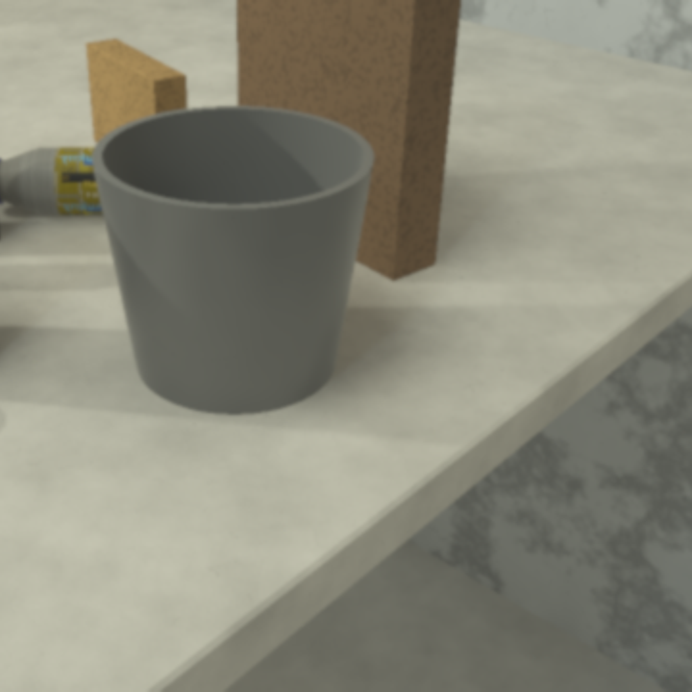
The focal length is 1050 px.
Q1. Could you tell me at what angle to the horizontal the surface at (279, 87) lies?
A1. 90°.

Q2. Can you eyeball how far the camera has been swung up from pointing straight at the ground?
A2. 59°.

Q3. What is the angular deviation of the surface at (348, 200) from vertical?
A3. 6°.

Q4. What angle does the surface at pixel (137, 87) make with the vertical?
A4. 0°.

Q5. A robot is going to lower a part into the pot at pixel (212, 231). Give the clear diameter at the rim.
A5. 0.121m.

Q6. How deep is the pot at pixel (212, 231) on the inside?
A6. 0.110m.

